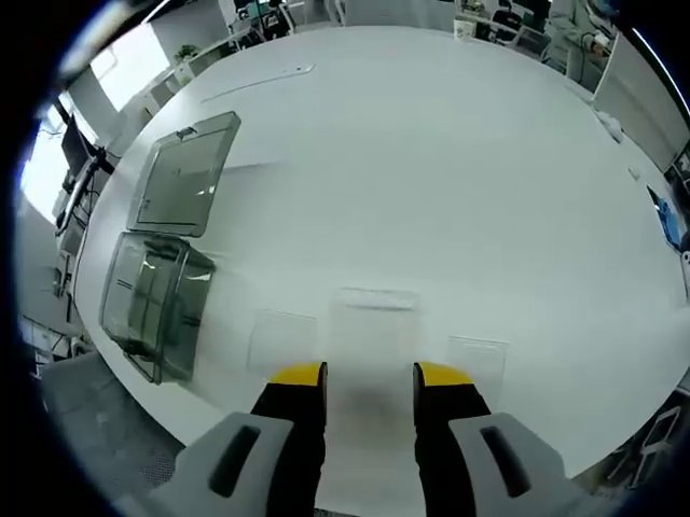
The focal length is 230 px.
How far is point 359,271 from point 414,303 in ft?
0.146

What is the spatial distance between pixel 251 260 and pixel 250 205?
0.195 ft

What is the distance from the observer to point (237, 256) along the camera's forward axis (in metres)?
0.175

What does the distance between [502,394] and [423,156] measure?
218mm

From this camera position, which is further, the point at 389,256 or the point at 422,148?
the point at 422,148

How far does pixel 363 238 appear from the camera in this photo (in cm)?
17.1

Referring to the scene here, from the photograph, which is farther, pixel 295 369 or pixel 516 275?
pixel 516 275

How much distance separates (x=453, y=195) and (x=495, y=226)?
0.149ft

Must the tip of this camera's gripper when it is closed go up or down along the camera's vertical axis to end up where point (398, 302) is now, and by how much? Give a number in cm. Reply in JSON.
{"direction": "up", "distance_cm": 2.9}

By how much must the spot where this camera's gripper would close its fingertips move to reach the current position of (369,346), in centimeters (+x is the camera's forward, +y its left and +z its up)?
(1.5, 0.7, 0.0)

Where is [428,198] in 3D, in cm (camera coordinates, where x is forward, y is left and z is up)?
(18.0, -5.5, 5.4)

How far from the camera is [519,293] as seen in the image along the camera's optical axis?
145mm

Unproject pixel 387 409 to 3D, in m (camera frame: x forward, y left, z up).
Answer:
(0.126, -0.016, -0.096)

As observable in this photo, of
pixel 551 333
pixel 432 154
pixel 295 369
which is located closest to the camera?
pixel 295 369

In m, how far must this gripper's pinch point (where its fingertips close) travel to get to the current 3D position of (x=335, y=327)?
0.038

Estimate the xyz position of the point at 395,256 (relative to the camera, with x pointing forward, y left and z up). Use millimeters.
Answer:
(164, -24, 4)

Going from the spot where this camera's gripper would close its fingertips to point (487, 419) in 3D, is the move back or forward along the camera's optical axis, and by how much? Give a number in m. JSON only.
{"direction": "back", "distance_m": 0.072}

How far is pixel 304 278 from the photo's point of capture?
0.536ft

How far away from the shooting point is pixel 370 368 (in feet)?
0.449

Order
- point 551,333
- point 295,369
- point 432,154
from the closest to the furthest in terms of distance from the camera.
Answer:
point 295,369 → point 551,333 → point 432,154

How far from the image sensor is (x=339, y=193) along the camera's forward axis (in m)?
0.189

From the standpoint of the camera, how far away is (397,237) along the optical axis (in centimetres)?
16.9

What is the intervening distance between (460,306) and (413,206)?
8.7 centimetres

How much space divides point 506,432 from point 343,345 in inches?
4.51

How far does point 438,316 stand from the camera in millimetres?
146

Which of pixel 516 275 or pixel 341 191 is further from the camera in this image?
pixel 341 191

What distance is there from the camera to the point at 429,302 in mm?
150
